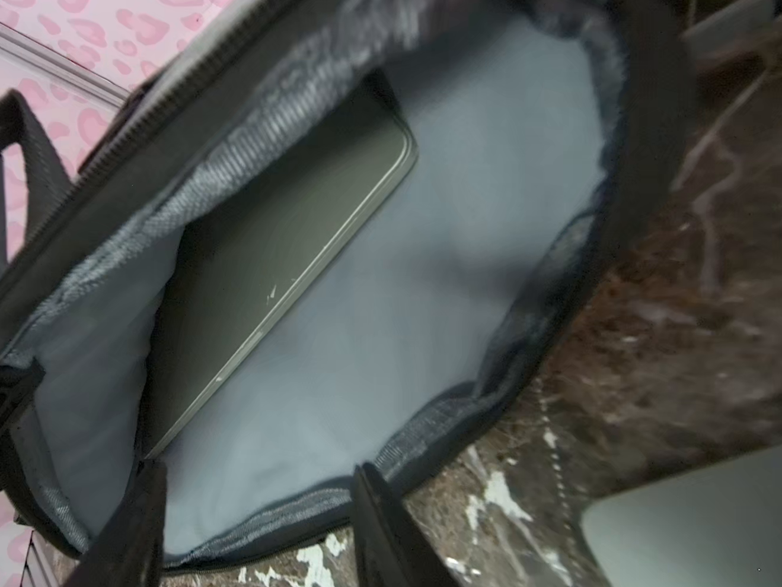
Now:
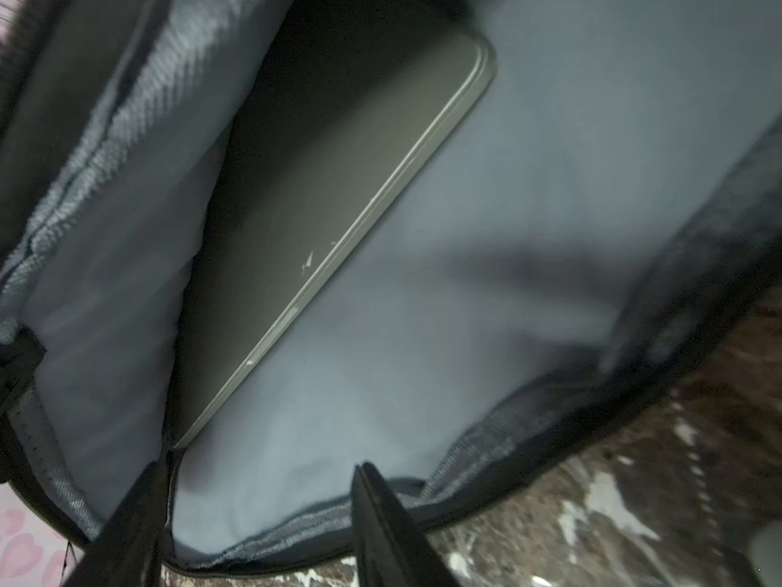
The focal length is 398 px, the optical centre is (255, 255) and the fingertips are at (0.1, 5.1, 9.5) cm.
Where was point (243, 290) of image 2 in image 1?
[216, 320]
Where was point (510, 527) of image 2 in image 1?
[431, 519]
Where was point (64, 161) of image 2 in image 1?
[102, 243]
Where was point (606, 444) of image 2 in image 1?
[498, 447]
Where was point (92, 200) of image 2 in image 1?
[119, 269]
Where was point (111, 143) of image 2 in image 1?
[141, 235]
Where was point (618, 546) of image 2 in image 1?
[505, 528]
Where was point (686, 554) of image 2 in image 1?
[549, 530]
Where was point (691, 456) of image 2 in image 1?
[553, 456]
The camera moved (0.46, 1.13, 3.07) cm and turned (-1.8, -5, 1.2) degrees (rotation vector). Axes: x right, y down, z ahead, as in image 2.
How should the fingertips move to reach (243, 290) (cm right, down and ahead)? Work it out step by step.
Same point in image 1: (216, 320)
Lens distortion: small, but non-square pixels can throw off triangulation
Depth ≈ 22.3 cm
Right of the camera ≈ -0.7 cm
Down from the camera ≈ 1.8 cm
From the fingertips = (right, down, depth) - fingertips = (-0.7, 1.8, 22.3) - (0.1, 5.1, 9.5) = (-0.8, -3.3, 12.8) cm
Between the fingers? no
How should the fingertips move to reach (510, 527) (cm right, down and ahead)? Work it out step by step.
Same point in image 1: (431, 519)
Lens distortion: small
With the camera's turn undone = (431, 519) rotated by (1.8, 5, -1.2) degrees = (476, 508)
Parallax in x = 476 - 510 = -34 px
Pixels from centre = 476 - 255 = 221 px
Depth = (focal length * move right - pixels from centre * move ahead) / parallax = (398 * 0.46 - 221 * 3.07) / (-34) = (183.08 - 678.47) / (-34) = -495.39 / (-34) = 14.6 cm
Right of the camera ≈ 9.4 cm
Down from the camera ≈ 9.3 cm
From the fingertips = (right, down, depth) - fingertips = (9.4, 9.3, 14.6) - (0.1, 5.1, 9.5) = (9.3, 4.2, 5.1) cm
Between the fingers? no
